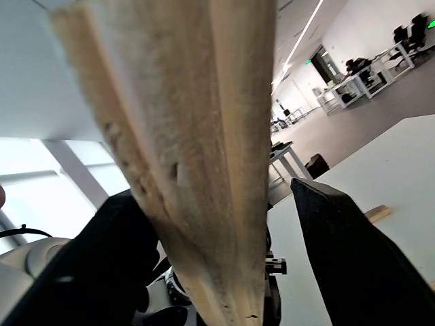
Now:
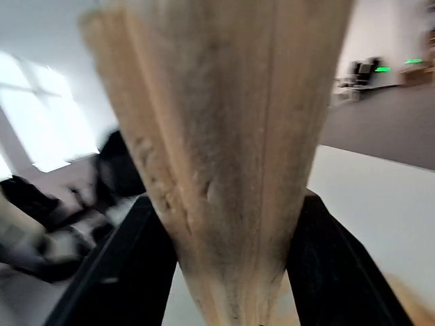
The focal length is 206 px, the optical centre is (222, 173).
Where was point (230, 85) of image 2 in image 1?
moved
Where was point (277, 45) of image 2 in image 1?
moved
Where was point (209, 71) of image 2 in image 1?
moved
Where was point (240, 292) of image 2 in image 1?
moved
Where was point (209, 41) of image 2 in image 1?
moved
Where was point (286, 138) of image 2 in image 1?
moved
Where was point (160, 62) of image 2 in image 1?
moved
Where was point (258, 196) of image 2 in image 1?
moved
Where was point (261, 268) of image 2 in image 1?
on the gripper
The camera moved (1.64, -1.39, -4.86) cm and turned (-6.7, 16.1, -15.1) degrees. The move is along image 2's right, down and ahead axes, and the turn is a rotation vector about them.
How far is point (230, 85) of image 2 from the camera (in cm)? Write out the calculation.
Match in image 1: it moved, so can't triangulate
Depth ≈ 4.2 cm
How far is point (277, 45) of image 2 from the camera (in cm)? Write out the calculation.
Match in image 1: it moved, so can't triangulate
Depth ≈ 3.8 cm
